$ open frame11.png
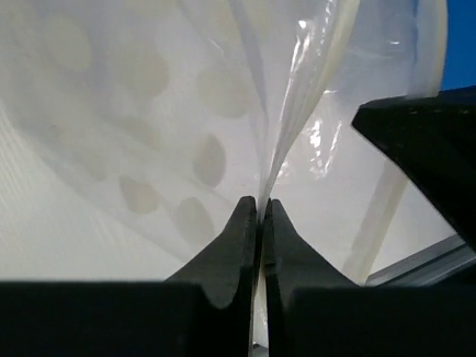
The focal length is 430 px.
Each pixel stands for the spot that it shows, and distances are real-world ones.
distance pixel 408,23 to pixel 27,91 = 12.0 inches.
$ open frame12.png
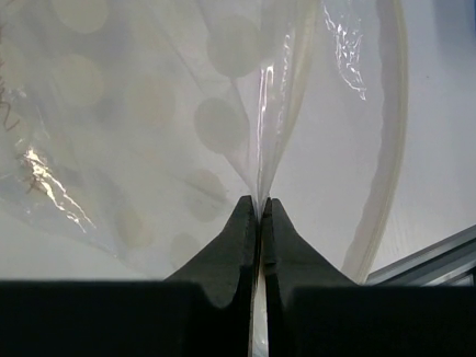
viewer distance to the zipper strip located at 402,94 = 13.2 inches.
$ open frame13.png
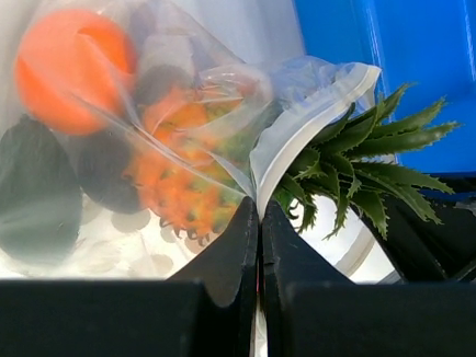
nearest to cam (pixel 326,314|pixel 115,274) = Pixel 326,314.
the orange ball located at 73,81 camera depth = 12.4 inches.
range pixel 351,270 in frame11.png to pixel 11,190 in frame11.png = 12.3 inches.
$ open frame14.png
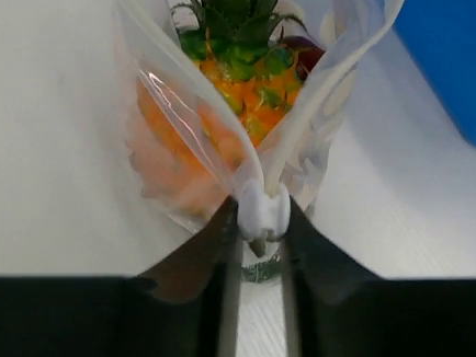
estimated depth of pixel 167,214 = 12.6 inches.
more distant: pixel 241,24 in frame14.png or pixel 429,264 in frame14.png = Pixel 429,264 in frame14.png.
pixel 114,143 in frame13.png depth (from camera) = 12.5 inches.
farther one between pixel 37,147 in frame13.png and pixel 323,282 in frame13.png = Pixel 37,147 in frame13.png.
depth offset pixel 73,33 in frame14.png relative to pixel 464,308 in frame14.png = 13.5 inches.
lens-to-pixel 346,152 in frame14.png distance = 14.3 inches.
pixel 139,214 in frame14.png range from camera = 12.9 inches.
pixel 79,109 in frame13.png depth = 12.5 inches.
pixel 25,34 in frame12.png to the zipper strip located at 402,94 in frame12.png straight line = 10.7 inches.
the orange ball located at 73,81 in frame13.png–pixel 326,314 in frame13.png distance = 12.6 inches.
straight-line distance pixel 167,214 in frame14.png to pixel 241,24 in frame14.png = 6.5 inches.
